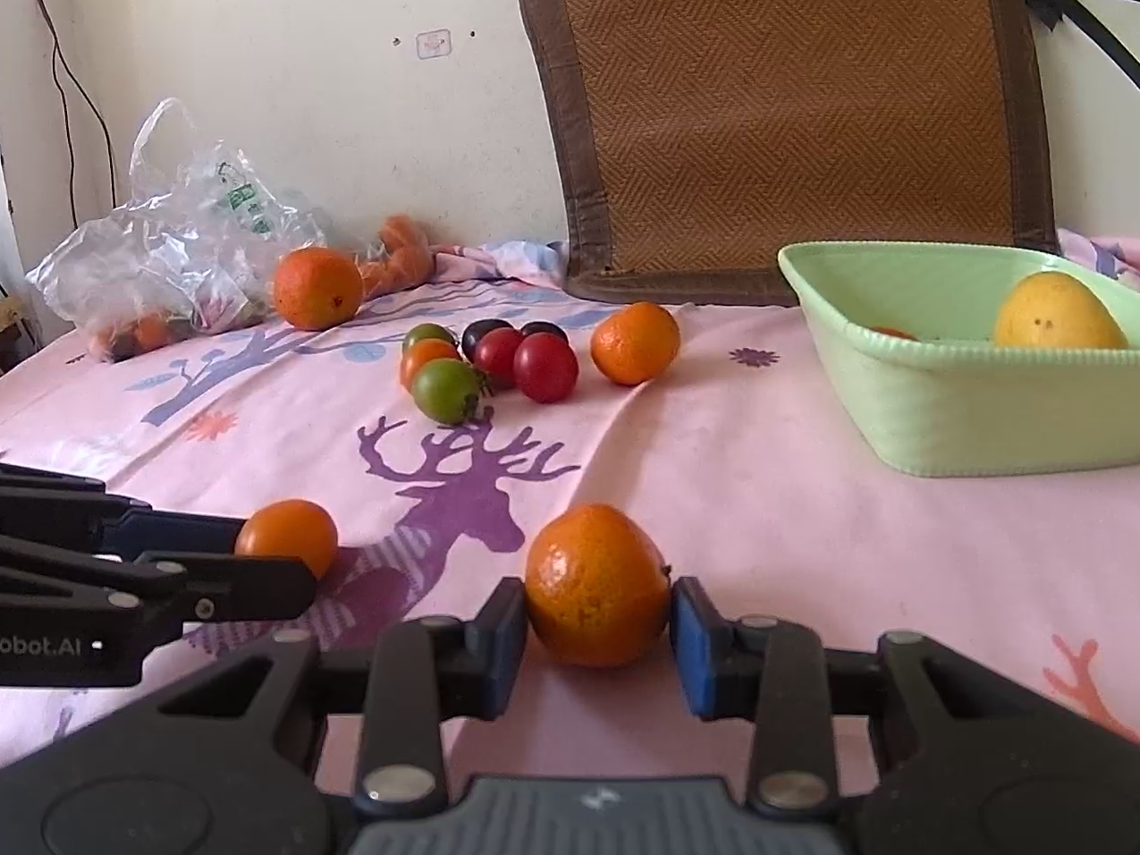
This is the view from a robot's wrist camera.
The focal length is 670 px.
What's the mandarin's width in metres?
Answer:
0.030
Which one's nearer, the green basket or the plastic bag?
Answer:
green basket
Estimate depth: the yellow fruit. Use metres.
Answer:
0.198
